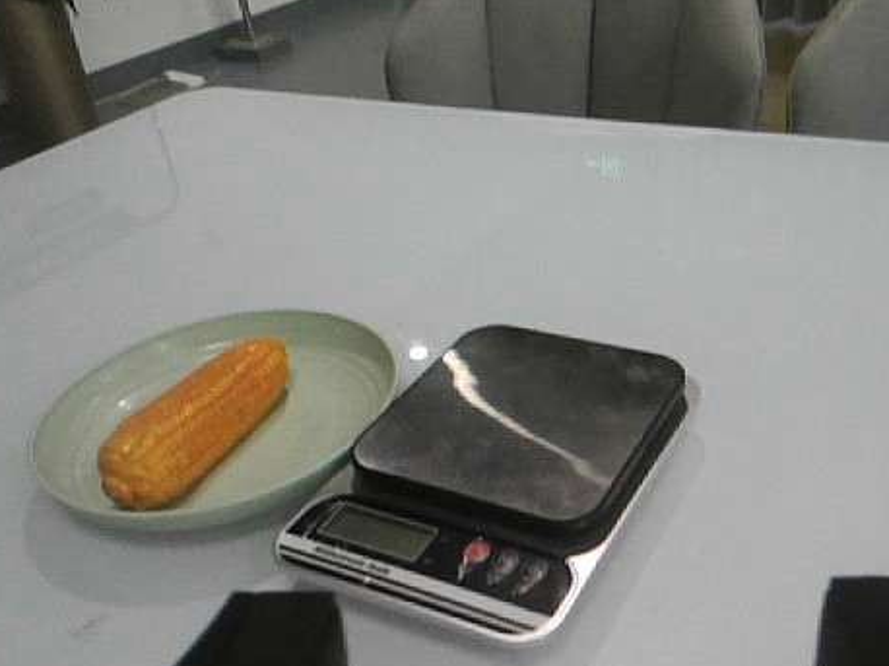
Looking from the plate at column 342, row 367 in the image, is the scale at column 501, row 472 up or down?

down

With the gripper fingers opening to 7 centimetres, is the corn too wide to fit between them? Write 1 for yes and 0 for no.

0

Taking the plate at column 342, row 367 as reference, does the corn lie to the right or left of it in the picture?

left

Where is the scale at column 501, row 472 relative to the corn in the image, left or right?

right

